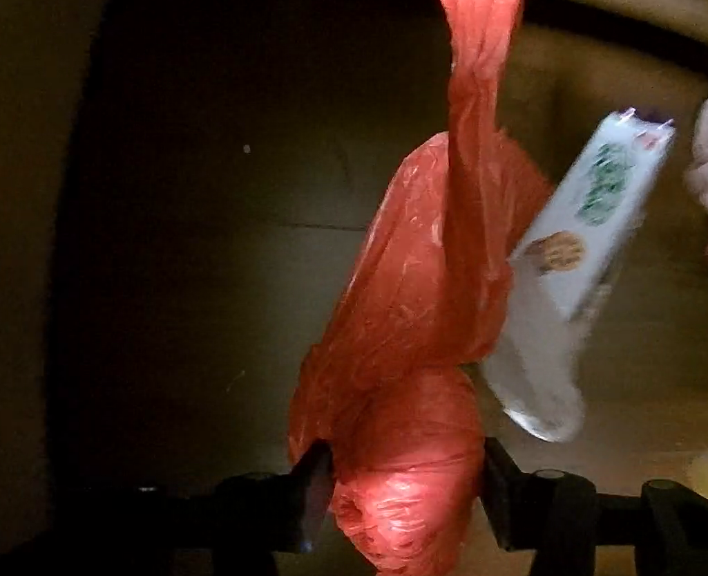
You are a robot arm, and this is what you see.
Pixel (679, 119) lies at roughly 320 millimeters from the camera.
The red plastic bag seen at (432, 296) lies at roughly 122 millimeters from the camera.
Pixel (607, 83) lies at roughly 320 millimeters from the camera.
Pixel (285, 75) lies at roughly 296 millimeters from the camera.
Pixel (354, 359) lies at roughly 126 millimeters from the camera.
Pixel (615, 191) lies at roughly 262 millimeters from the camera.
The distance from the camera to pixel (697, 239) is 321 millimeters.
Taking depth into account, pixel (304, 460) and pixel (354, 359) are 28 millimeters apart.
